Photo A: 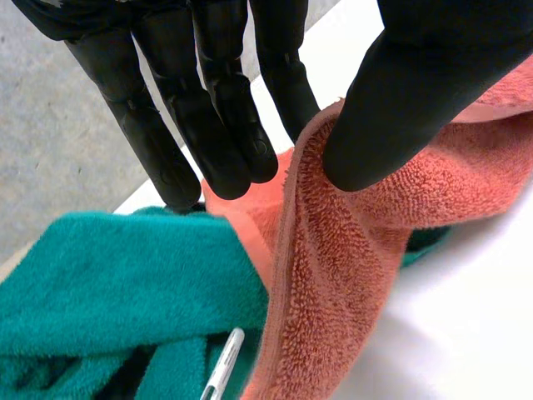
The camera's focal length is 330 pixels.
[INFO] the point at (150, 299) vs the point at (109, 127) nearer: The point at (150, 299).
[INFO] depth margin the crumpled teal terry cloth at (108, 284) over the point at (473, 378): 7.8 centimetres.
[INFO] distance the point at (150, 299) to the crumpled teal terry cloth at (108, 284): 3.8 centimetres.
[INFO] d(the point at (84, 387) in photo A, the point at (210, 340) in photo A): 8.8 centimetres.
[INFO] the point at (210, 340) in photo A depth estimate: 21.3 centimetres.
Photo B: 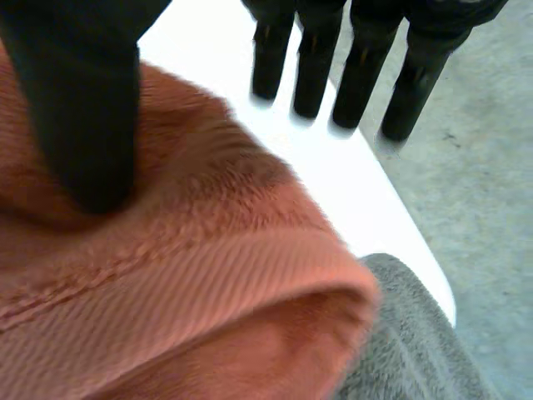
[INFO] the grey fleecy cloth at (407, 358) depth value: 18.3 centimetres.
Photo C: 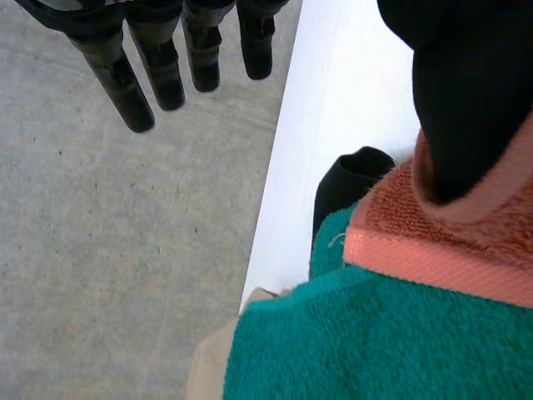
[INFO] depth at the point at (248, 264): 57.0 centimetres.
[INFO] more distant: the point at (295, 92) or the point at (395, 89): The point at (295, 92).
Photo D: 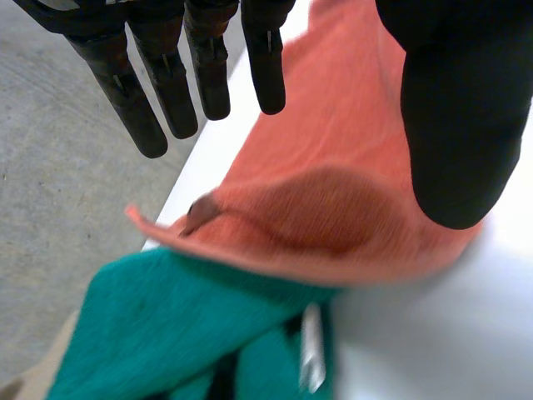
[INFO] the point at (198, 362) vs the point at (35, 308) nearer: The point at (198, 362).
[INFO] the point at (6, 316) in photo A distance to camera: 23.5 centimetres.
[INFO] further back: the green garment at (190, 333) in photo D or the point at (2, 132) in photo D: The point at (2, 132) in photo D.
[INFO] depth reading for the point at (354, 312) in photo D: 20.1 centimetres.
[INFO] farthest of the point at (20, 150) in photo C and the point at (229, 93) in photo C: The point at (229, 93) in photo C.
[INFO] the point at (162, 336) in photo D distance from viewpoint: 23.0 centimetres.
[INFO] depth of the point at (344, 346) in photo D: 19.4 centimetres.
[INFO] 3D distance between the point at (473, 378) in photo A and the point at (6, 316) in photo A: 29.9 centimetres.
